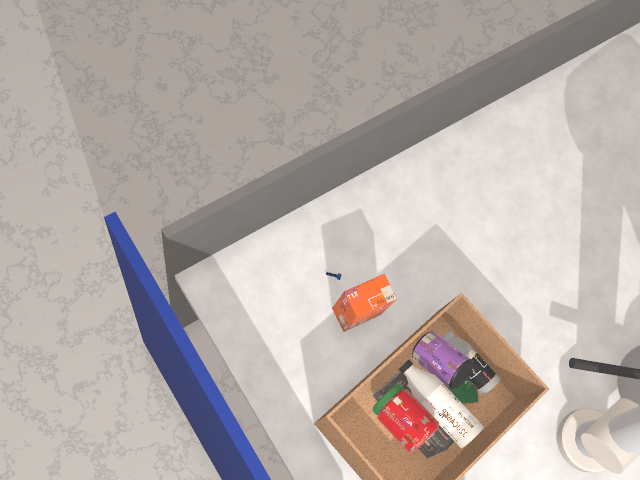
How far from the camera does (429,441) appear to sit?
172.3 centimetres

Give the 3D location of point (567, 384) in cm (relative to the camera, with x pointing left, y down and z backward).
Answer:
(-55.3, 32.3, -188.3)

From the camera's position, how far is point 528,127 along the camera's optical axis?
2.06m

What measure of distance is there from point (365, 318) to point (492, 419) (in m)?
0.36

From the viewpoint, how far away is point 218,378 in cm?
240.1

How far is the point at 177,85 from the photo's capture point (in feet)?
8.69

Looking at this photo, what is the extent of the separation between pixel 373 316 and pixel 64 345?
100.3 cm

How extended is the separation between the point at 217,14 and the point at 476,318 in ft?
4.91

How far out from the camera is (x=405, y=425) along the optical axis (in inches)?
62.99

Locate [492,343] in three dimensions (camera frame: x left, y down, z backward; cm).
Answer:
(-36.0, 21.6, -175.8)

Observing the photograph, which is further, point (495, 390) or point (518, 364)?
point (495, 390)

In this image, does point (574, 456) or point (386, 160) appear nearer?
point (574, 456)

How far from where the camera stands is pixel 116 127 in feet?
8.46

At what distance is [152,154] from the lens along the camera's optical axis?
2.57m

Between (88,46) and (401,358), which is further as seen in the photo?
(88,46)

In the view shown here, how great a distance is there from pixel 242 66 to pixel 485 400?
1390 mm

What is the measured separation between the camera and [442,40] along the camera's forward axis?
111.59 inches
